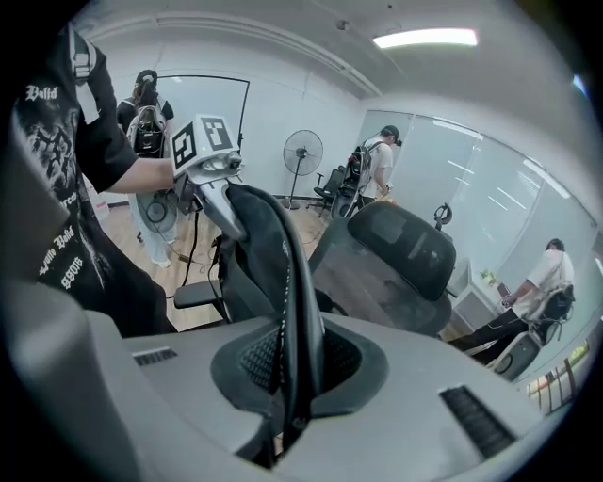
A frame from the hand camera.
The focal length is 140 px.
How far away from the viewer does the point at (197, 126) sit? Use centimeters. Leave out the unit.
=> 12.7
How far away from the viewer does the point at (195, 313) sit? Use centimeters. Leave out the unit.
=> 95.6
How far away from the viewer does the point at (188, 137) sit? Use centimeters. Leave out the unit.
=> 13.1
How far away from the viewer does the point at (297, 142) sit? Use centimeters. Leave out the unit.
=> 222.1
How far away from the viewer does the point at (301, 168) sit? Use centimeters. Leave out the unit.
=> 250.1
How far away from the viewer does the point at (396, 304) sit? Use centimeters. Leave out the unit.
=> 37.3
